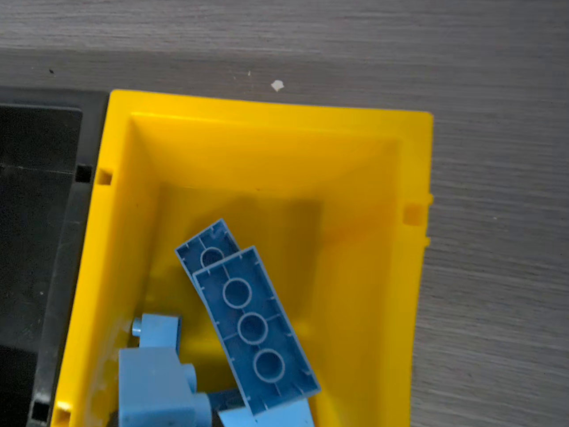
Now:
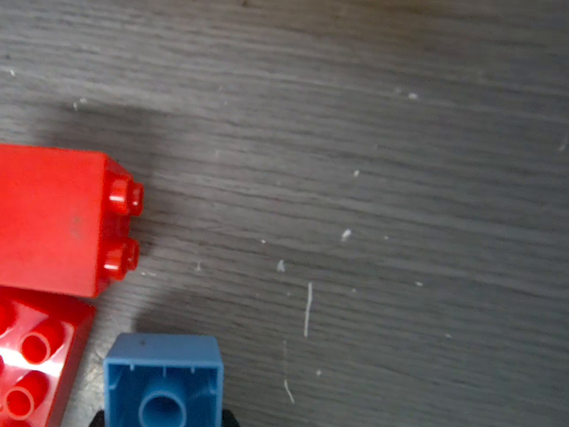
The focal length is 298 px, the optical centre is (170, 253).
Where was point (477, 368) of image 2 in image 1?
out of view
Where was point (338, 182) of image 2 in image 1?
out of view
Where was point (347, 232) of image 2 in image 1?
out of view
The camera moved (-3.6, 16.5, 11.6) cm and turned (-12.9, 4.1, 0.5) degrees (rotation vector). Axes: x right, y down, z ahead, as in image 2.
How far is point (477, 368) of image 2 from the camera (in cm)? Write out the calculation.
In image 1: out of view, so can't triangulate
Depth ≈ 8.9 cm
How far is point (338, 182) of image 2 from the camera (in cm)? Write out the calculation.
In image 1: out of view, so can't triangulate
Depth ≈ 8.9 cm
